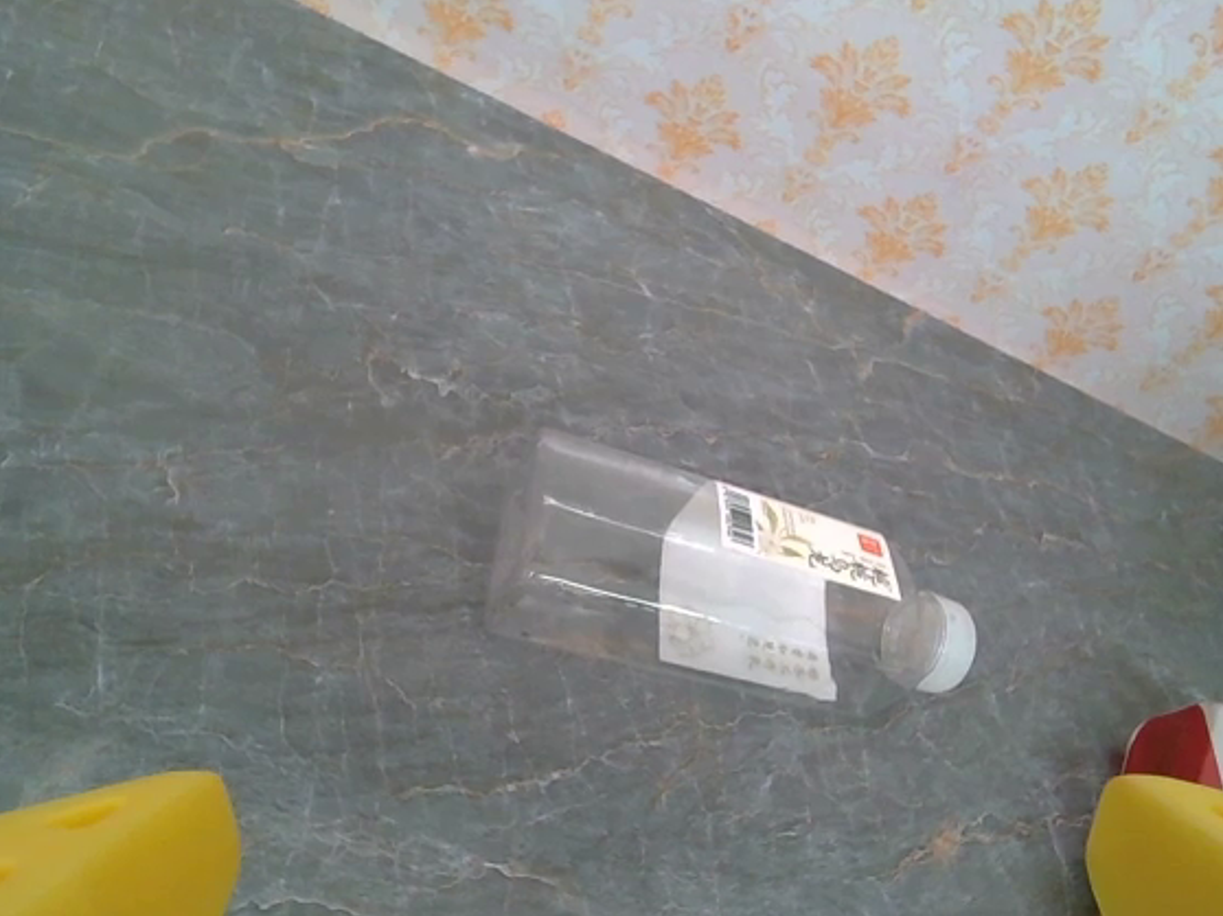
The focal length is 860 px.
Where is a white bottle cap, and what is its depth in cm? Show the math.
Position in the image: (952, 665)
Endpoints: (942, 690), (957, 604)
Size in the image = sqrt((957 - 942)^2 + (690 - 604)^2) = 87 px
Physical size ≈ 3.6 cm
Distance from the camera = focal length * physical size / size in the image = 860 * 3.6 / 87 = 35.6 cm
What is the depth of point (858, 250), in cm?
53.9
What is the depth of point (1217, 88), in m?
0.44
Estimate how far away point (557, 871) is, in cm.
27.3
